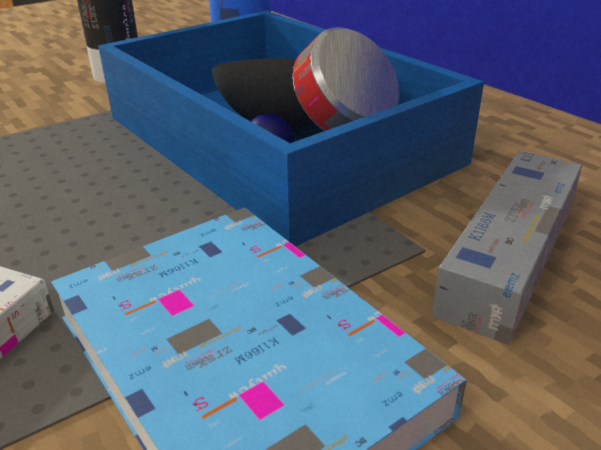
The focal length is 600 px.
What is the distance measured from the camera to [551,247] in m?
0.410

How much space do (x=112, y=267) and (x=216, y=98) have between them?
0.335 meters

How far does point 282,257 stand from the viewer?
0.365 m

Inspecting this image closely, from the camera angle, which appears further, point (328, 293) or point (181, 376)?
point (328, 293)

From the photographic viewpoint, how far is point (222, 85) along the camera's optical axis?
52.9 cm

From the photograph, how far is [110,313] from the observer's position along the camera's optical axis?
32.5cm

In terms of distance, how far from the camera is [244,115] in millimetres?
545

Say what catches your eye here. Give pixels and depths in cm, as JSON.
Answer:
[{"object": "can", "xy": [344, 79], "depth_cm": 45.0}, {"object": "box", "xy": [505, 247], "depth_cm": 35.7}, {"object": "book", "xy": [252, 348], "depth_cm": 30.2}]

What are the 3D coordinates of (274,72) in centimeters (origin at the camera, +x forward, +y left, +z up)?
(49.2, 2.1, 12.5)

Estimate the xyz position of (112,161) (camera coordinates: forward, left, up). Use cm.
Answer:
(53.7, 16.9, 5.7)

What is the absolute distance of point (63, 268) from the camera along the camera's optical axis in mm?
406

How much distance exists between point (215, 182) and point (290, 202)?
0.329 ft

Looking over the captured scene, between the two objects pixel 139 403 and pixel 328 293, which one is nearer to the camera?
pixel 139 403

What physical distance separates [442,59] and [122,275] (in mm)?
654

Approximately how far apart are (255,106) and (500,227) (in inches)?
9.52

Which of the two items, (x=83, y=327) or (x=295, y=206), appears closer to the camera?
(x=83, y=327)

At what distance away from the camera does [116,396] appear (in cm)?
30.5

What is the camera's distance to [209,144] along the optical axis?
18.20 inches
